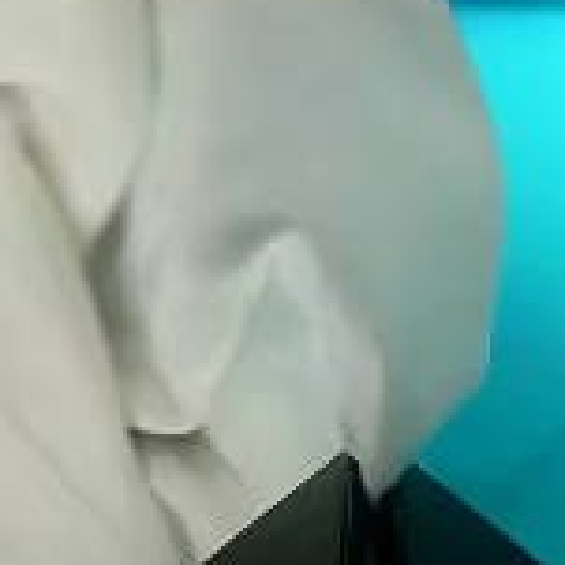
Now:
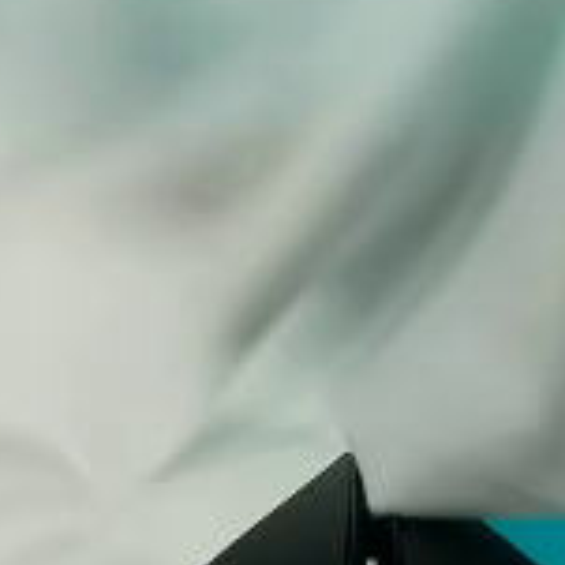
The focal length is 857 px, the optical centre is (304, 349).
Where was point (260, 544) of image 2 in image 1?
on the gripper
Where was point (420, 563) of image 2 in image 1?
on the gripper
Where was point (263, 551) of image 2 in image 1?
on the gripper
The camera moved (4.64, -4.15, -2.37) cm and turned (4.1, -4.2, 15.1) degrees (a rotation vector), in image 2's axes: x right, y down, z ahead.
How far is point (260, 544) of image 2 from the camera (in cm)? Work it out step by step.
Match in image 1: it moves with the camera, so can't triangulate
Estimated depth ≈ 12.2 cm
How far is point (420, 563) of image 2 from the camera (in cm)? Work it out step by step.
Match in image 1: it moves with the camera, so can't triangulate
Estimated depth ≈ 11.7 cm
